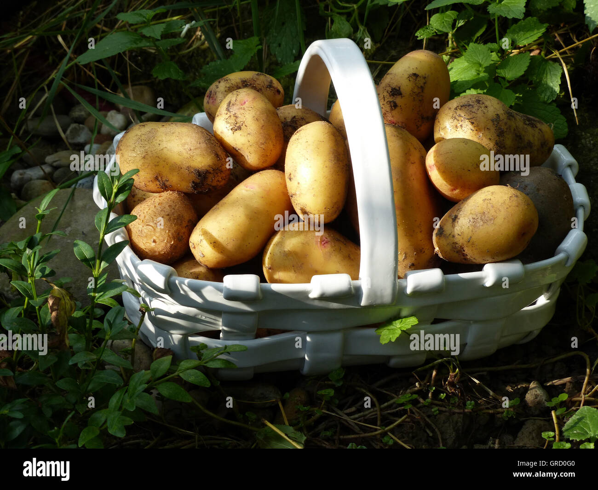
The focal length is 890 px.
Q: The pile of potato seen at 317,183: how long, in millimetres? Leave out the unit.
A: 303
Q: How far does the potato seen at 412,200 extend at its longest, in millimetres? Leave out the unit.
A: 98
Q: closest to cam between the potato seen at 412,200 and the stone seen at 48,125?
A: potato
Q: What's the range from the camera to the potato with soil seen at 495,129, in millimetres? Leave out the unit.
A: 649
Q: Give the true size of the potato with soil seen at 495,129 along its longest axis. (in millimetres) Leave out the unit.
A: 88
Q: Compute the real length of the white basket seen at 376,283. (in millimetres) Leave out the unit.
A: 309
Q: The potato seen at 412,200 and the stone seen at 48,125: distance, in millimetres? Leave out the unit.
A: 459
